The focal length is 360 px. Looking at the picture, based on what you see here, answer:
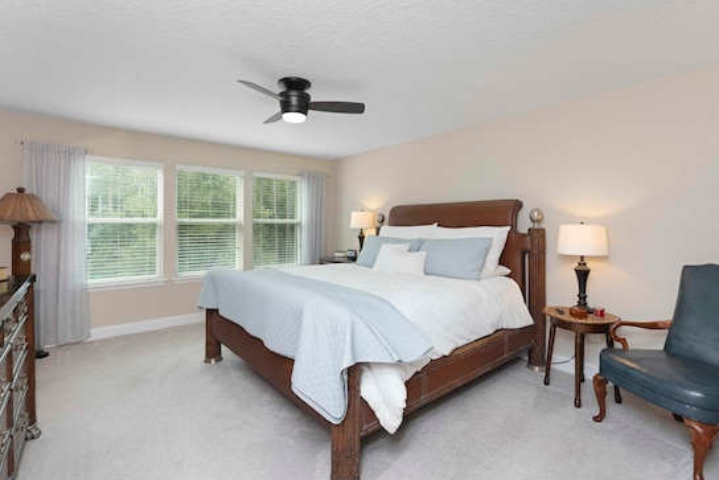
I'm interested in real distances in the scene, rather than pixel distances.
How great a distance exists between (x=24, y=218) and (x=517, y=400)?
441cm

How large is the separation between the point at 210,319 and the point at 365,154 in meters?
3.20

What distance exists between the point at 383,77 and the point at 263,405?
2574mm

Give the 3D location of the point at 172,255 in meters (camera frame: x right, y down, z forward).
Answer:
(-2.36, 0.20, 4.52)

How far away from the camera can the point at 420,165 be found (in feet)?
14.9

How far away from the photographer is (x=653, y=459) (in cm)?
205

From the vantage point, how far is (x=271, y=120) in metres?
2.95

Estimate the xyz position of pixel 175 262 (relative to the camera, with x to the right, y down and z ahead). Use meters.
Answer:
(-2.35, 0.28, 4.56)

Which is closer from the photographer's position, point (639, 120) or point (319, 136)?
point (639, 120)

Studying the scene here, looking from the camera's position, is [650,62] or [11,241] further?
[11,241]

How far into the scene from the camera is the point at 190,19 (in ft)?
6.31

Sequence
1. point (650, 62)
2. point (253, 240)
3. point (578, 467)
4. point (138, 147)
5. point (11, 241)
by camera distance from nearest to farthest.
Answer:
point (578, 467), point (650, 62), point (11, 241), point (138, 147), point (253, 240)

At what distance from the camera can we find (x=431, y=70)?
2.57 m

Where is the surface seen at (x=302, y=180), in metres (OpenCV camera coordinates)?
(-0.90, -0.93, 5.58)

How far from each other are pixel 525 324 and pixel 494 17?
2404mm

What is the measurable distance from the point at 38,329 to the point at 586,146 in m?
5.54

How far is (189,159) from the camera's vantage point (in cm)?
455

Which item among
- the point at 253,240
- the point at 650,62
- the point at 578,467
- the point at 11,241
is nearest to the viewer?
the point at 578,467

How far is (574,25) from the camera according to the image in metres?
2.01

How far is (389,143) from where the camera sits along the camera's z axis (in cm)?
480

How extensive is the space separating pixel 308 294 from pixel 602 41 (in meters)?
2.37

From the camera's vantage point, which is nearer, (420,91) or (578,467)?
(578,467)

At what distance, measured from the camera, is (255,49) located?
226cm
